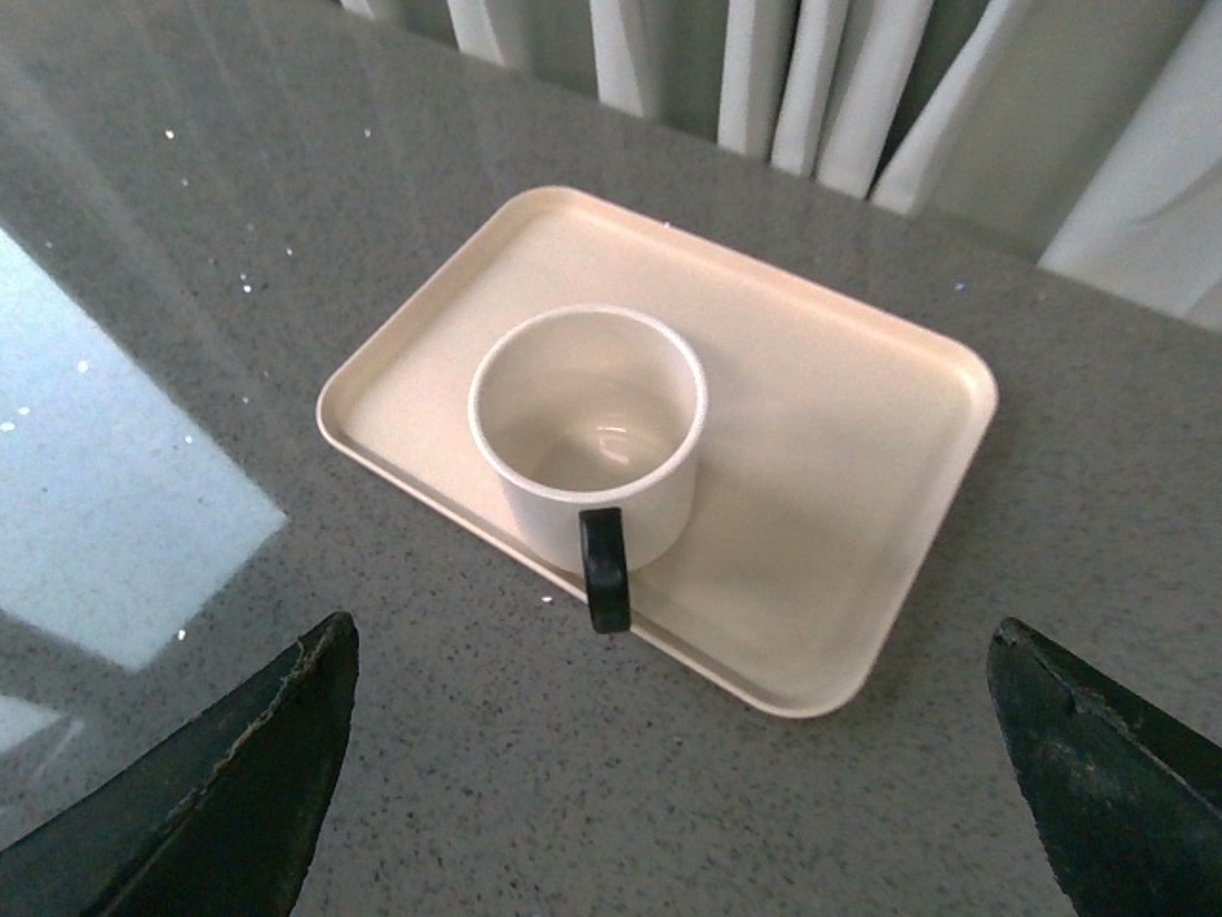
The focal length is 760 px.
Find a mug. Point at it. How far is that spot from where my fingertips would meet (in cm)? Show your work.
Where the fingertips would meet: at (671, 638), depth: about 10.0 cm
Mug: at (587, 402), depth: about 35.6 cm
Forward = object depth - fingertip depth = 35.6 - 10.0 = 25.6 cm
Right of the fingertips: about -1.9 cm
Down from the fingertips: about -5.3 cm
Straight-line distance = sqrt(forward^2 + right^2 + down^2) = sqrt(25.6^2 + (-1.9)^2 + (-5.3)^2) = 26.2 cm
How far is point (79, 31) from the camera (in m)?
0.61
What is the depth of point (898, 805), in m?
0.29
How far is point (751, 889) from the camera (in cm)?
27.7
